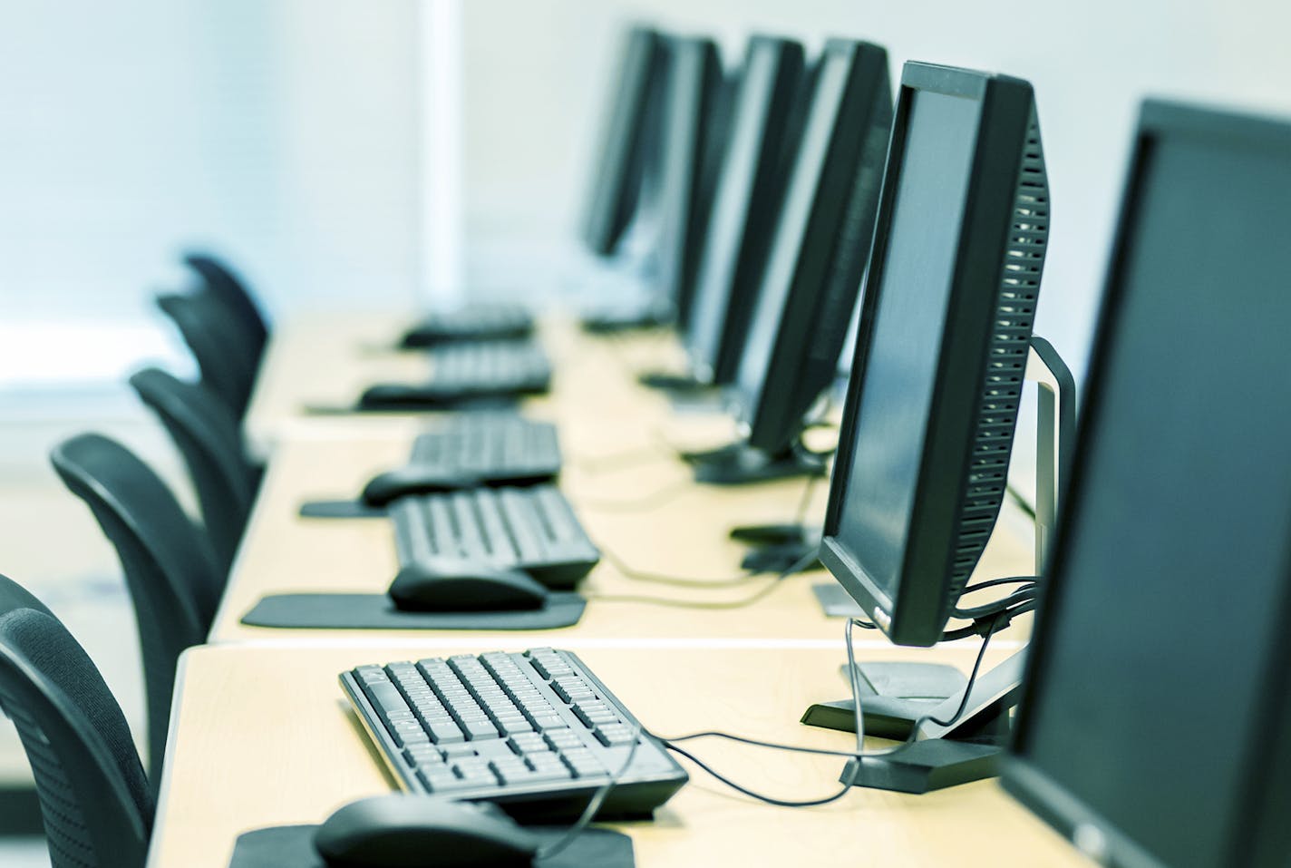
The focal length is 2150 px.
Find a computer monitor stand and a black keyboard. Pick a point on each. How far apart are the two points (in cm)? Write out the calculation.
Computer monitor stand: at (941, 682), depth ≈ 142.4 cm
Black keyboard: at (511, 734), depth ≈ 126.9 cm
Gap in the image plane ≈ 27.5 cm
Depth gap = 142.4 - 126.9 = 15.5 cm
Distance = √(gap in the image plane² + depth gap²) = √(27.5² + 15.5²) = 31.6 cm
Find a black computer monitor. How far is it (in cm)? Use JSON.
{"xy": [938, 347], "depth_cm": 120.7}
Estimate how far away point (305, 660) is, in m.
1.462
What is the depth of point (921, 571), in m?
1.228
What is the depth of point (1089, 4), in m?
1.950
